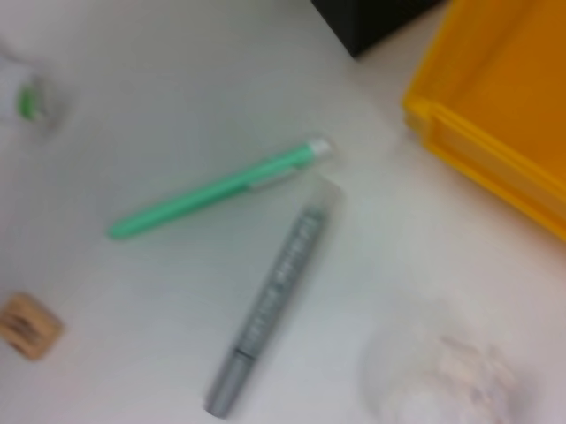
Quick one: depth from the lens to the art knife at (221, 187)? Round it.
29 centimetres
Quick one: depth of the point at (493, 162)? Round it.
24 centimetres
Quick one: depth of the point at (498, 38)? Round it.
29 centimetres
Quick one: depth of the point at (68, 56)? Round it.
32 centimetres
